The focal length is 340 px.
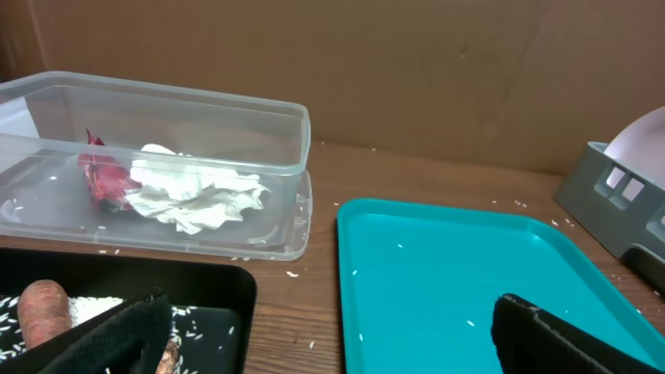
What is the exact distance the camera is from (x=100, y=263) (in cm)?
25.4

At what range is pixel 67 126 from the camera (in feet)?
1.39

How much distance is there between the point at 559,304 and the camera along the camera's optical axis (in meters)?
0.34

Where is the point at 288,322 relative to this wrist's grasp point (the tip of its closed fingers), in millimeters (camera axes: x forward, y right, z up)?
(184, -37, -78)

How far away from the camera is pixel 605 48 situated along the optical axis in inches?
21.37

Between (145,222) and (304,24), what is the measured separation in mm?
374

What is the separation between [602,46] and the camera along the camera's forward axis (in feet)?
1.77

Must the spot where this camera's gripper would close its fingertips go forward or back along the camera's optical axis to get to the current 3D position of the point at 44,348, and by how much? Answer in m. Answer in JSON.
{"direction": "back", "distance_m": 0.035}

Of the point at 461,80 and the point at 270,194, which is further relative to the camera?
the point at 461,80

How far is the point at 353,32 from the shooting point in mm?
532

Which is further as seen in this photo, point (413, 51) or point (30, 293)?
point (413, 51)

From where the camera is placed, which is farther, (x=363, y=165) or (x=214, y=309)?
(x=363, y=165)

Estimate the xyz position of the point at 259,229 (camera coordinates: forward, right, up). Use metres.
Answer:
(0.347, -0.076, -0.042)

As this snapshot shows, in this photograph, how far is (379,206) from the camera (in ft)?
1.43

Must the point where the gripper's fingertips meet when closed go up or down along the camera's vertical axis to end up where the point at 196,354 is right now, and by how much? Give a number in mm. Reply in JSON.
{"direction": "down", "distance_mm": 86}

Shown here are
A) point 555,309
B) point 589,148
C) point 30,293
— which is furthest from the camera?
point 589,148

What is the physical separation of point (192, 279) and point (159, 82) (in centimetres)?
44.5

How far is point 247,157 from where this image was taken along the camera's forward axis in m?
0.49

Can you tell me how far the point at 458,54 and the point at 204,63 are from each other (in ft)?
1.38

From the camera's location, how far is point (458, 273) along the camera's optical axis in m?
0.36

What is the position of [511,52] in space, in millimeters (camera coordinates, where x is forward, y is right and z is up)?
(546, 291, 222)

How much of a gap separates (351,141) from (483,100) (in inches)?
9.53

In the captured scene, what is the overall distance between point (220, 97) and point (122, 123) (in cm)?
13.5

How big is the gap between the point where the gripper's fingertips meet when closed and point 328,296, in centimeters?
22.5

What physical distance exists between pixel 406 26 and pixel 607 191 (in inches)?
14.90

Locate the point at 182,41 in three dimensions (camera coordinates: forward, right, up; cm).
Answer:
(54.2, -24.5, 23.8)

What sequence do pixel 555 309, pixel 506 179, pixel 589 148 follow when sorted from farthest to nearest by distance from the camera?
pixel 506 179
pixel 589 148
pixel 555 309
